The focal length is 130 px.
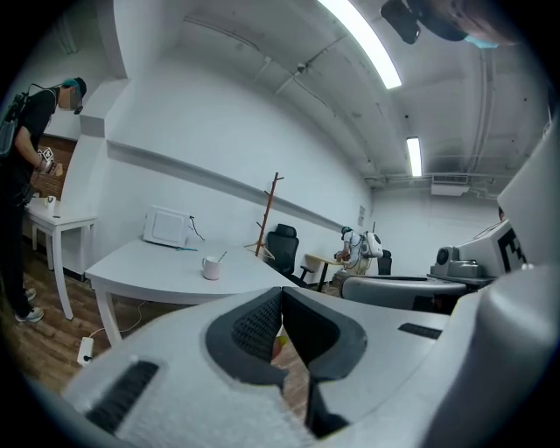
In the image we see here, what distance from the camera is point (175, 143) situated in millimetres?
995

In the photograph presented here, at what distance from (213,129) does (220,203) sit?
2.779 ft

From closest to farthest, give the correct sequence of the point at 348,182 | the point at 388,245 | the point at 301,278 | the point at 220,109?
the point at 220,109
the point at 301,278
the point at 348,182
the point at 388,245

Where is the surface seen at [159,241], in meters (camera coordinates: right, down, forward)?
(-0.807, 0.115, 0.696)

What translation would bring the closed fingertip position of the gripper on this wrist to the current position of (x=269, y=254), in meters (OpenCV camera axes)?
(-0.136, 0.303, 1.413)

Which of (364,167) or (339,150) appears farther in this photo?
(364,167)

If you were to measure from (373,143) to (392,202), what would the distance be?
2.030m

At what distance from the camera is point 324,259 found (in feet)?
6.923

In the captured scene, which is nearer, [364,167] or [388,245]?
[364,167]

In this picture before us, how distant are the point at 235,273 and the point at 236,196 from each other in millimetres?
1097

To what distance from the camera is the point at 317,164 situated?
2.145m

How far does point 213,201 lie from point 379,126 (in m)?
3.064

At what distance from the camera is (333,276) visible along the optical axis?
3.035m

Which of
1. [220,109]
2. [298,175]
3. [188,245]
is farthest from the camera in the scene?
[298,175]

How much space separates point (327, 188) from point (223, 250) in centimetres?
206.3

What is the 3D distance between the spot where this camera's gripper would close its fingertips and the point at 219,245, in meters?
1.337

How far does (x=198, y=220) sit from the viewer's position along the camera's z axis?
1329 millimetres

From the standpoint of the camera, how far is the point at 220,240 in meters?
1.490

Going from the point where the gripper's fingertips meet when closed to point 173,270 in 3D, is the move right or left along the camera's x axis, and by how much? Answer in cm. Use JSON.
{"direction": "left", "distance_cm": 50.8}

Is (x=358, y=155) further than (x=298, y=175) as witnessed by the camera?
Yes

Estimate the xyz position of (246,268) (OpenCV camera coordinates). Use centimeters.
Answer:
(-23.4, 30.1, 85.5)

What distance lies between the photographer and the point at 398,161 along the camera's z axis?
7.864 feet

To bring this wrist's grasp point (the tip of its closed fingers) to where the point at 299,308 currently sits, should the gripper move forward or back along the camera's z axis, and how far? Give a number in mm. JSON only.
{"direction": "back", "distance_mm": 29}

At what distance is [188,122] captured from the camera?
1.021m

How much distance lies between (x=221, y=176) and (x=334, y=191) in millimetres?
2075

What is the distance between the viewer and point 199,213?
1330mm

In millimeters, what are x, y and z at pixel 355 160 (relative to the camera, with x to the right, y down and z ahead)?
(1784, -1514, 2735)
